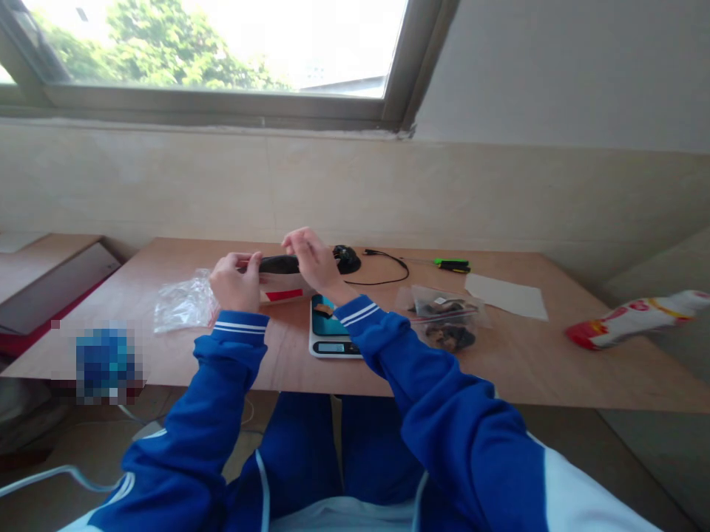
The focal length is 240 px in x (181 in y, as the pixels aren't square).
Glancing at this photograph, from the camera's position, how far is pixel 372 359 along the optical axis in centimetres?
29.4

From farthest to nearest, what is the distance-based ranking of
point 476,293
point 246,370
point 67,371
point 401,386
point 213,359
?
point 476,293
point 67,371
point 401,386
point 246,370
point 213,359

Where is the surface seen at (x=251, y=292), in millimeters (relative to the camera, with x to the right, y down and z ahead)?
(-137, 47, 292)

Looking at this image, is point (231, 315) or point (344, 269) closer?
point (231, 315)

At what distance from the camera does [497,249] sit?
815 millimetres

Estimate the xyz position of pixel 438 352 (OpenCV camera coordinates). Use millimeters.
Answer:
(93, 134, 293)

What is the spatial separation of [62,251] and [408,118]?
987 mm

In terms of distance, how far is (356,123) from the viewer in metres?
0.488

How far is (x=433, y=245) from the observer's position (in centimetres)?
79.5

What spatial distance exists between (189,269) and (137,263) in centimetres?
15.3

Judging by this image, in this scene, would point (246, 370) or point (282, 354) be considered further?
point (282, 354)

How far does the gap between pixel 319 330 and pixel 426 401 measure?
0.247 metres

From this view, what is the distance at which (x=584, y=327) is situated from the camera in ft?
1.792

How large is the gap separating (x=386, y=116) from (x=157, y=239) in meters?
0.747

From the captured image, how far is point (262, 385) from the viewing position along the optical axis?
373mm

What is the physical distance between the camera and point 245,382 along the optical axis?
0.883 ft

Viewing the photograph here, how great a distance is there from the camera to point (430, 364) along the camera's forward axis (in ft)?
0.904

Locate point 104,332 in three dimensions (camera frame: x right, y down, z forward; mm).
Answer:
(-437, 156, 342)

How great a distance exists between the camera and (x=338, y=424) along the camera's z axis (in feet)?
1.524

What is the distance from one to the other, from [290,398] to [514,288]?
2.114ft

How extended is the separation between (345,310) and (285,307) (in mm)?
242

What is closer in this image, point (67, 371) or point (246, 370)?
point (246, 370)

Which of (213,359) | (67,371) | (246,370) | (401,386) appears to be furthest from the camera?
(67,371)
